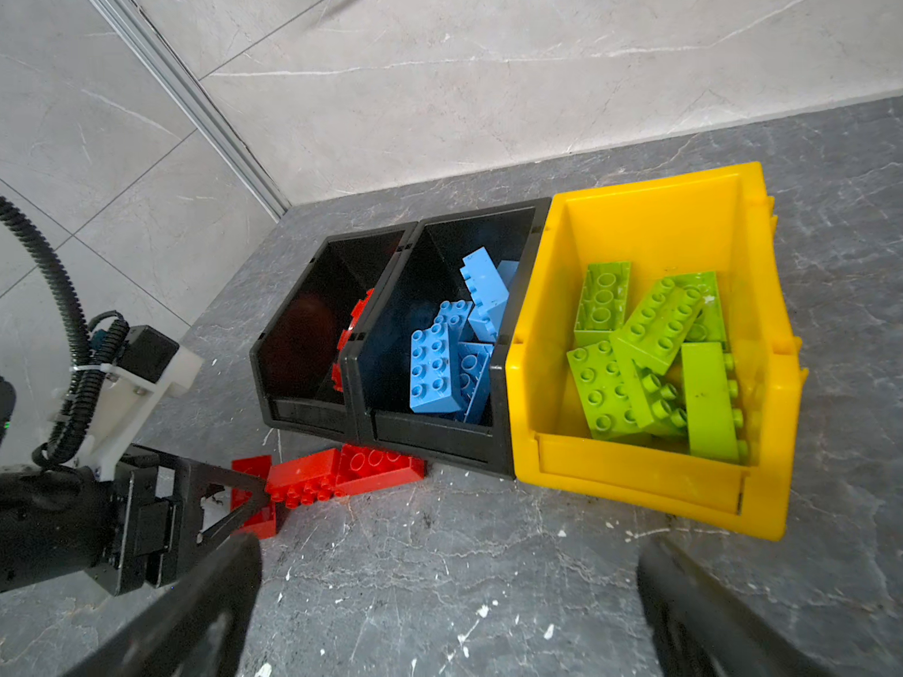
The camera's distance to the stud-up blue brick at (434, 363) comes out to 10.7 inches.
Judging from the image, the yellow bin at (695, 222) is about 7.2 inches long.
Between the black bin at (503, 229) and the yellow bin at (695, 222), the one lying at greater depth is the black bin.
